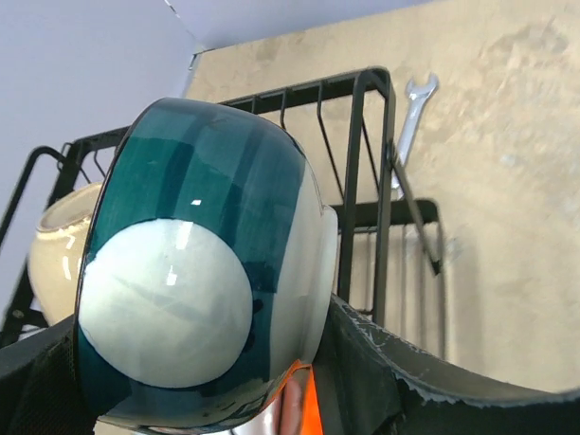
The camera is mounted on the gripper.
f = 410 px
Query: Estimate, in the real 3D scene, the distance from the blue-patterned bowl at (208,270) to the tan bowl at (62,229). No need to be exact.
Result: 17 cm
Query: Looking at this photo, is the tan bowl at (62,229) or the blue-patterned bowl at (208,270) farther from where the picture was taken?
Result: The tan bowl is further away.
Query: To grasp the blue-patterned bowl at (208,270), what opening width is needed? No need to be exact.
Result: Somewhere near 6 cm.
